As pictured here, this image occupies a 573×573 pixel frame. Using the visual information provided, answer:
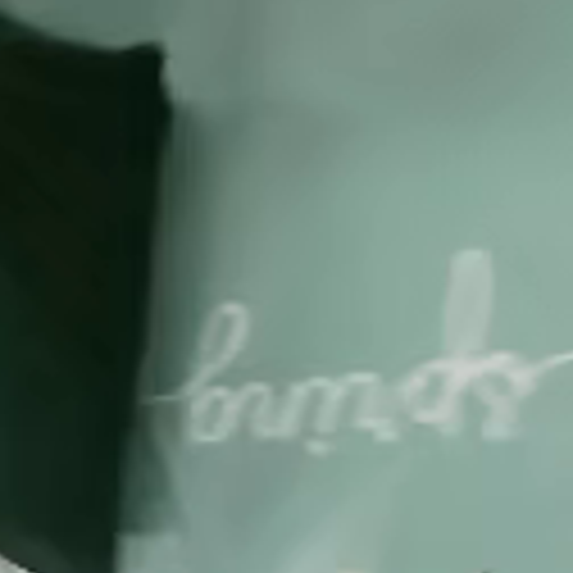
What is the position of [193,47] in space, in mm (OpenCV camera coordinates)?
(-23, -57, 260)

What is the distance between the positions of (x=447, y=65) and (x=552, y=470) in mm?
97

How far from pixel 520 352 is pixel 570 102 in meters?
0.056

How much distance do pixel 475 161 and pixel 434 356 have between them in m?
0.048

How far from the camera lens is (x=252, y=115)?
25.8 cm

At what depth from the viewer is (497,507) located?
25.6cm

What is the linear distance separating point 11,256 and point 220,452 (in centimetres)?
8.1

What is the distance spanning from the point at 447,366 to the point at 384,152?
53 millimetres

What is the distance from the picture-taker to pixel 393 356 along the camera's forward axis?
25.8cm

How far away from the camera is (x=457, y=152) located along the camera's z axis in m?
0.240

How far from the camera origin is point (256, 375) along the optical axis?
27.5 centimetres

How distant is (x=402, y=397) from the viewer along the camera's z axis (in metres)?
0.259

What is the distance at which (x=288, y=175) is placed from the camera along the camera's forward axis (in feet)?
0.844

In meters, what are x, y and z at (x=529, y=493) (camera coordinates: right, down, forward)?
(0.059, 0.050, 0.251)

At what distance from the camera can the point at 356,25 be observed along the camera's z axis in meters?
0.244

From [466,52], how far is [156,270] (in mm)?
97

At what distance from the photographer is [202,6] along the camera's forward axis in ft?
0.844

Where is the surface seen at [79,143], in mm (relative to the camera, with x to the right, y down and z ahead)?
(-54, -37, 278)
